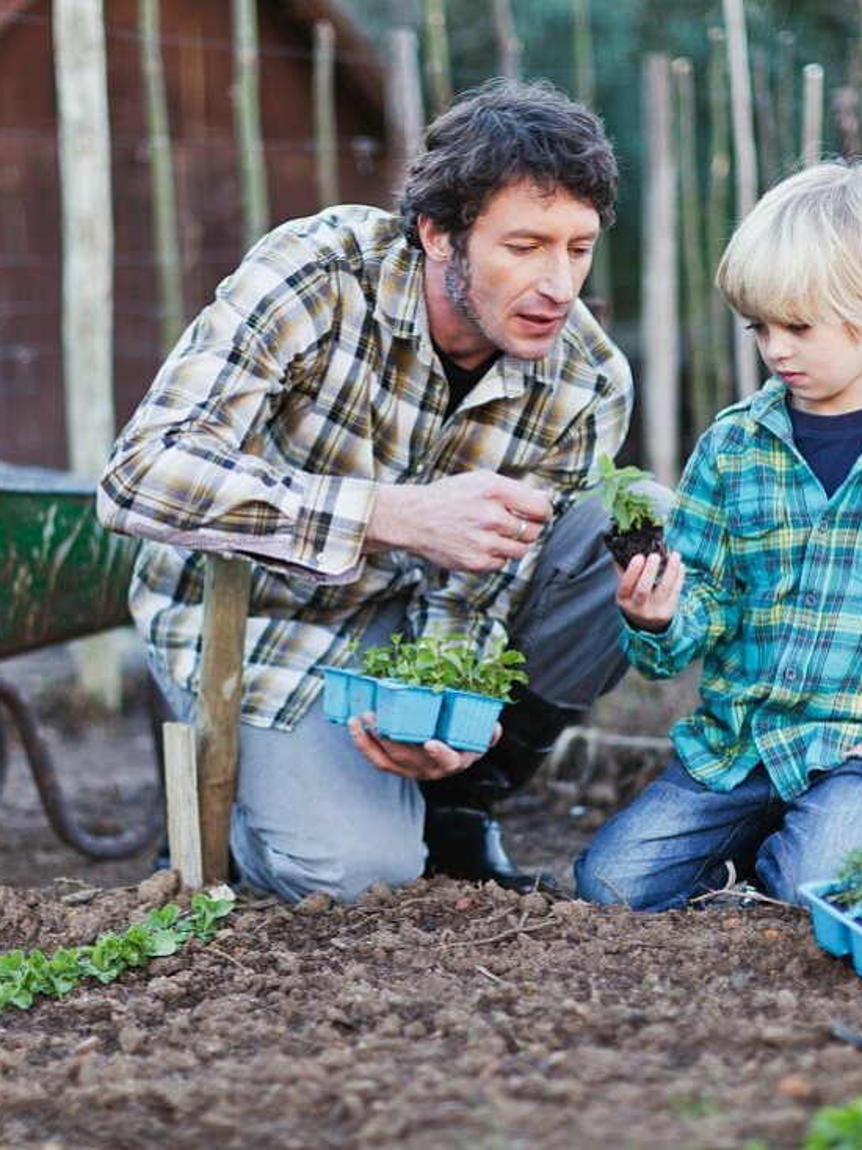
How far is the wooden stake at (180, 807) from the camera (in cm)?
280.9
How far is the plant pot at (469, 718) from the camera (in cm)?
254.9
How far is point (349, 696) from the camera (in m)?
2.648
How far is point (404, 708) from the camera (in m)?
2.529
